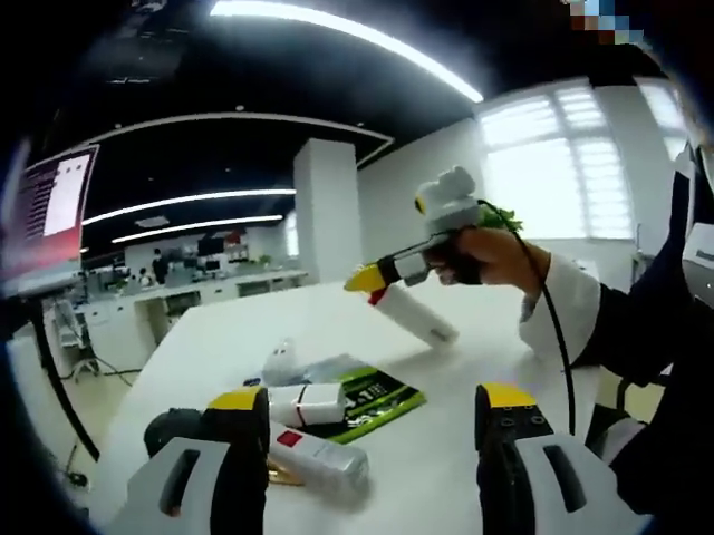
What depth would a depth sensor at the camera report for the white tube located at [309, 402]?
181 millimetres
Is the green packet located at [373, 392] more in the foreground than the small white bottle located at [279, 362]? Return a boolean.
true
Give me the direct distance from the gold sachet located at [279, 476] to the red label located at [288, 439].
34 millimetres
Under 200 millimetres from the camera, the red label located at [288, 439]? Return a boolean.
true
Which object has the greater depth, the white table located at [446, 379] or the gold sachet located at [279, 476]?
the white table
Quick one: depth of point [325, 142]?
2933 millimetres
point [230, 239] further than 1800 millimetres from cam
Return a boolean.
true
In this picture, how far from the camera is point [268, 200]?
4905 millimetres
